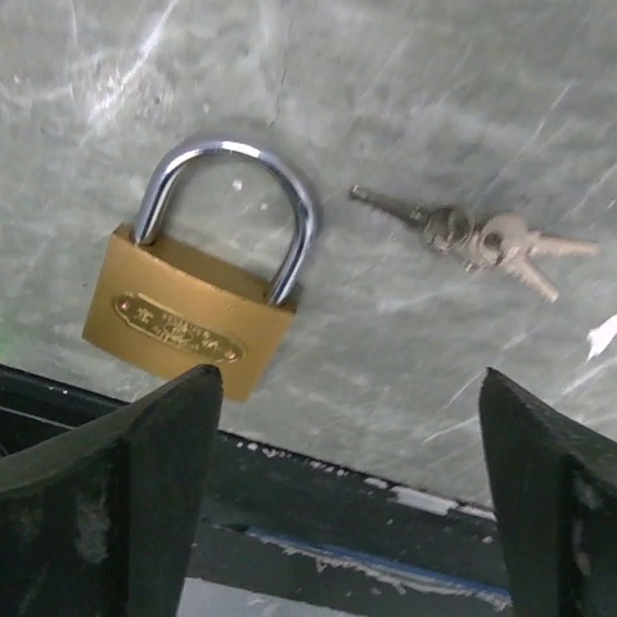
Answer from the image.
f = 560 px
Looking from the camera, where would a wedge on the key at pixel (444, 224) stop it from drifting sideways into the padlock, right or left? left
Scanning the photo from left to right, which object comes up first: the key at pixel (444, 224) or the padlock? the padlock
